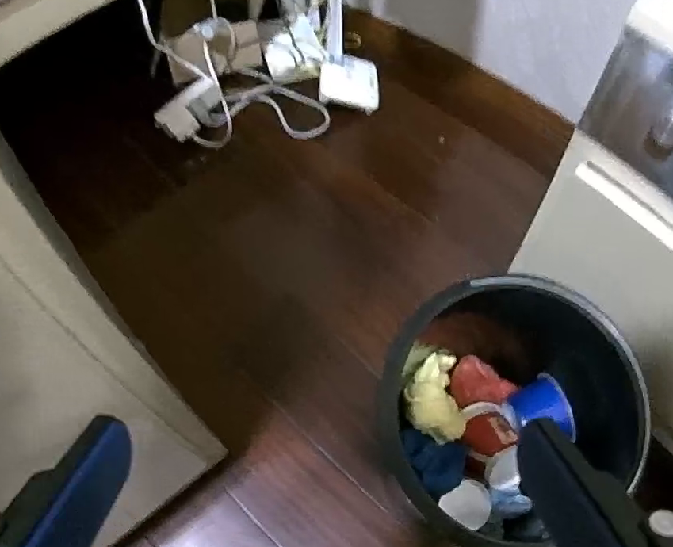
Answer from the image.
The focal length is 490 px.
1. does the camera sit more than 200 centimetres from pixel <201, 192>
no
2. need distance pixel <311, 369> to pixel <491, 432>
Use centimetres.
It comes to 26.0 centimetres.
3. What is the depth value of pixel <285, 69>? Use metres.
Estimated at 0.930 metres.
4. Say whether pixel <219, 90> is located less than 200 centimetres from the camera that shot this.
yes
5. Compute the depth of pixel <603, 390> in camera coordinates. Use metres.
About 0.413 metres from the camera.
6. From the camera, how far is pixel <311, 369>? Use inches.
Its depth is about 24.7 inches.
